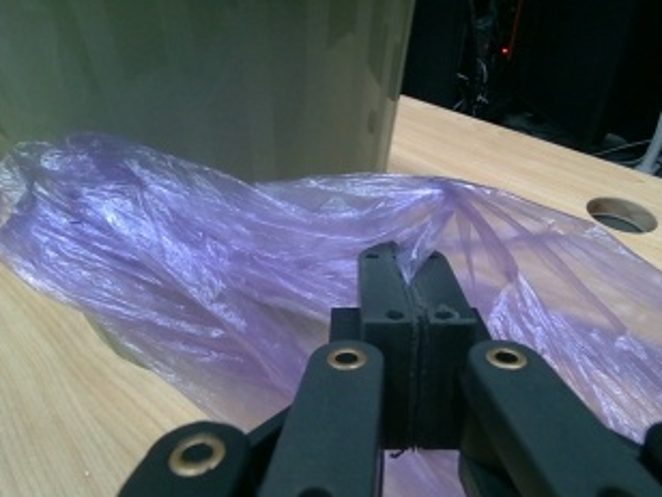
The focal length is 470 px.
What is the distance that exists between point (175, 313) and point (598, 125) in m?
1.770

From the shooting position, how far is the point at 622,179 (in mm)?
380

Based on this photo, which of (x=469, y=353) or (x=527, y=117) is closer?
(x=469, y=353)

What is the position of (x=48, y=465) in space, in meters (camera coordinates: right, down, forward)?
(-0.114, 0.088, 0.195)

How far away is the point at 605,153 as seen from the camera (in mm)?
1735

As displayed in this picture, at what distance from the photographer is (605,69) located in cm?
145.1

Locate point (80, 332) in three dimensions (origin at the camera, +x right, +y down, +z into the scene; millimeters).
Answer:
(-130, 44, 252)

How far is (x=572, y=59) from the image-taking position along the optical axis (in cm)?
158.4

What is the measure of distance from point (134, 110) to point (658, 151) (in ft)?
6.313

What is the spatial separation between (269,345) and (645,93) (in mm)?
1950

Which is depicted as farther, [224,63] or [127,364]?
[127,364]

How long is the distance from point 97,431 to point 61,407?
2.4 cm

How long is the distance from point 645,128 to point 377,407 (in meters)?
2.039

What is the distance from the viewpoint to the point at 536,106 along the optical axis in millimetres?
1850

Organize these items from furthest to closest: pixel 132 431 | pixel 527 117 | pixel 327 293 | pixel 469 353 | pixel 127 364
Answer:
pixel 527 117 → pixel 127 364 → pixel 132 431 → pixel 327 293 → pixel 469 353

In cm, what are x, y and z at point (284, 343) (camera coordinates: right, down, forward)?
(-1.2, 2.4, 12.0)

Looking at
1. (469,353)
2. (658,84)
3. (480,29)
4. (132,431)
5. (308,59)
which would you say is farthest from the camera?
(480,29)

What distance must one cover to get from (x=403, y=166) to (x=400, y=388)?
0.333m

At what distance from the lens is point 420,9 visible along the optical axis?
147.5 centimetres

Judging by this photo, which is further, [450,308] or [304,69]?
[304,69]

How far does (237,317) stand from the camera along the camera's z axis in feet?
0.400

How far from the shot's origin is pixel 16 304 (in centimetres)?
26.8

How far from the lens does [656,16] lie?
1.371m
